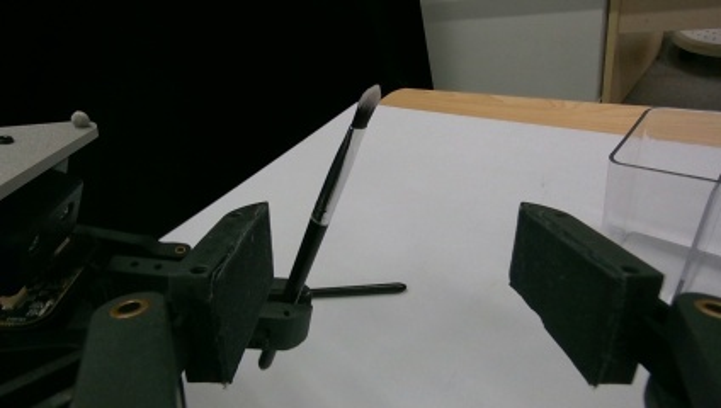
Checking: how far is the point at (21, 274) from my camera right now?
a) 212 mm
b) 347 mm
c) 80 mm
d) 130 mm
d) 130 mm
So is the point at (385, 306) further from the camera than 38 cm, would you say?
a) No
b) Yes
a) No
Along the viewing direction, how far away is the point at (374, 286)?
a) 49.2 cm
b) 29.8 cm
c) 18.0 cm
b) 29.8 cm
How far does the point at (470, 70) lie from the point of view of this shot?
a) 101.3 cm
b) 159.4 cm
b) 159.4 cm
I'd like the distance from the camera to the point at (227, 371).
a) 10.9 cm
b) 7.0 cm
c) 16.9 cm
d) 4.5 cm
b) 7.0 cm
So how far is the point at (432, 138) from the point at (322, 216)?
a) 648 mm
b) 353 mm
b) 353 mm
